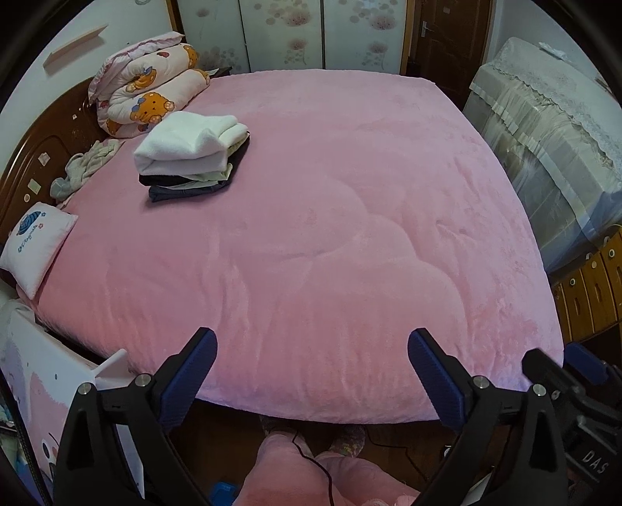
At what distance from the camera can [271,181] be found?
0.602 m

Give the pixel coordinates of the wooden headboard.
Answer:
(43, 156)

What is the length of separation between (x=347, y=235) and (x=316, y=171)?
0.226 meters

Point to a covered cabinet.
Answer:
[552,148]

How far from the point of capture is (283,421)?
685 millimetres

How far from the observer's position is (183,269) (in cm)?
48.0

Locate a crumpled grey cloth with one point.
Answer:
(84, 169)

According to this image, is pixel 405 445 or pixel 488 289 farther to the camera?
pixel 405 445

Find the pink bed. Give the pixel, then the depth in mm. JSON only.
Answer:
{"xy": [331, 234], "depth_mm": 509}

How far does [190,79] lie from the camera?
0.974 metres

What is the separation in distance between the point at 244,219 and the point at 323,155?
308 mm

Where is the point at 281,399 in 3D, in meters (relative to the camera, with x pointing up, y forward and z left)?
(-0.242, 0.369, 0.049)

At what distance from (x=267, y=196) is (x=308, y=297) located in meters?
0.283

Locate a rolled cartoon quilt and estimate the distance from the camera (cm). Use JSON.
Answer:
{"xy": [148, 101], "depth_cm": 78.6}

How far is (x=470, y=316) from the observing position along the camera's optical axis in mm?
396

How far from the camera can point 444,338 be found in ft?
1.254

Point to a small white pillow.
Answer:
(37, 245)

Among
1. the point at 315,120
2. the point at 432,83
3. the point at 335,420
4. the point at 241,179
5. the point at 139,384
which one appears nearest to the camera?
the point at 139,384

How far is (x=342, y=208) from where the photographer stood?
544 mm

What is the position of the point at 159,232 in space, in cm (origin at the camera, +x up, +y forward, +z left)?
(7.7, 53.9, 39.4)

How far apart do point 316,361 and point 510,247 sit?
1.829 ft

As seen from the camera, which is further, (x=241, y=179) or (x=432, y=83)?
(x=432, y=83)

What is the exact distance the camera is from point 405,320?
407 millimetres
